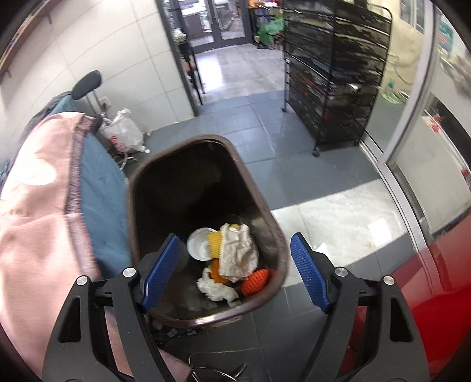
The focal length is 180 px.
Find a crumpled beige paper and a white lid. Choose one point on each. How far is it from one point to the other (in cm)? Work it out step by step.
Crumpled beige paper: at (238, 253), depth: about 40.5 cm
White lid: at (199, 244), depth: about 47.8 cm
Offset in the image plane: about 10.9 cm
Depth offset = 47.8 - 40.5 = 7.3 cm
Straight-line distance = sqrt(offset in the image plane^2 + depth offset^2) = sqrt(10.9^2 + 7.3^2) = 13.1 cm
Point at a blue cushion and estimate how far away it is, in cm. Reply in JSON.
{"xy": [100, 182], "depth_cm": 33.0}
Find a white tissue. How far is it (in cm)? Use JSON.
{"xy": [213, 286], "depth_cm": 38.5}
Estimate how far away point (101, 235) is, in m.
0.215
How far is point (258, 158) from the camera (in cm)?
98.5
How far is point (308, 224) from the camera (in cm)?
74.8
